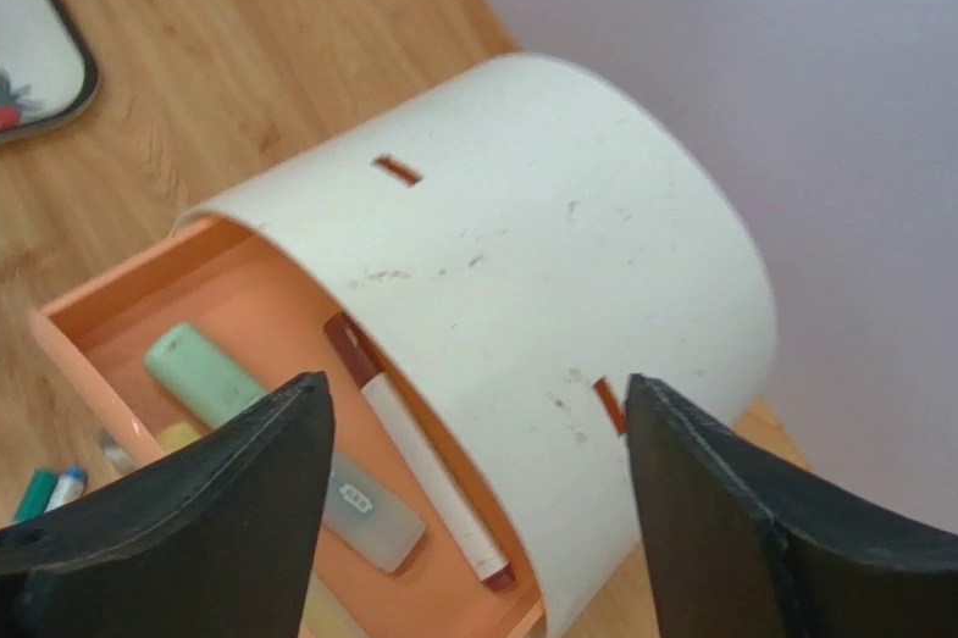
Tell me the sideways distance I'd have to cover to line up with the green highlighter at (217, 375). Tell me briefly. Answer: Estimate: 9.3 cm to the left.
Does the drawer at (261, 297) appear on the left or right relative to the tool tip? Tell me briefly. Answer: left
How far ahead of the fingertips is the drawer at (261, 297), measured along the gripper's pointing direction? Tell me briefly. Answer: 11.8 cm more.
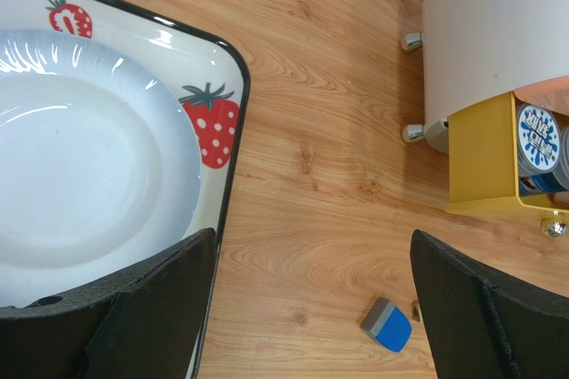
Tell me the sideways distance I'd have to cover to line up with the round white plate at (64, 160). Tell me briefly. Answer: Estimate: 20.3 cm to the left.
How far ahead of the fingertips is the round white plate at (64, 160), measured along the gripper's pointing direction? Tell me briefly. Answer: 11.7 cm more.
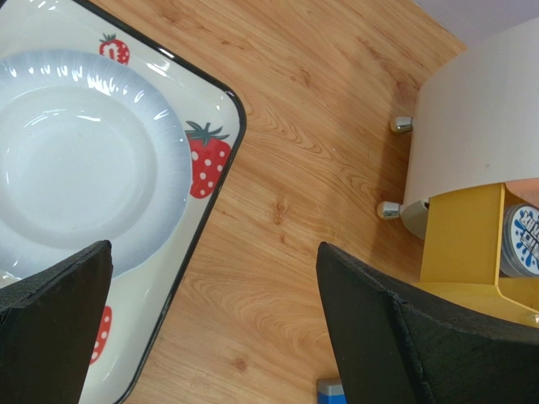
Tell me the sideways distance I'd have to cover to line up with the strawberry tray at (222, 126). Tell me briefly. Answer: Estimate: 0.6 cm to the right.
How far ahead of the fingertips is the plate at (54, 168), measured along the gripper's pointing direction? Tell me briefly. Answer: 15.6 cm more.
